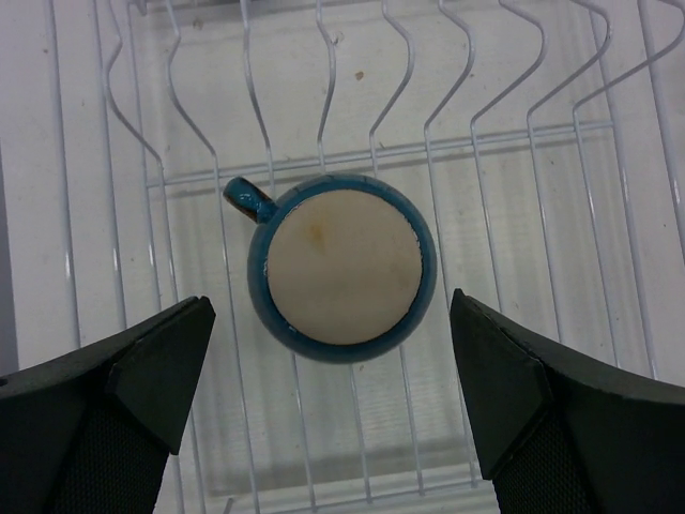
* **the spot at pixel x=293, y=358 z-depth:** 25 centimetres.
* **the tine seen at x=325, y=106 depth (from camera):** 26 centimetres.
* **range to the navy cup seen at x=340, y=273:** 16 centimetres.
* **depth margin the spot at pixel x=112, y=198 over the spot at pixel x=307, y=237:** 9 centimetres.
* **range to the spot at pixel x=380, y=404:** 25 centimetres.
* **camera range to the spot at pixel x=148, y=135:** 26 centimetres.
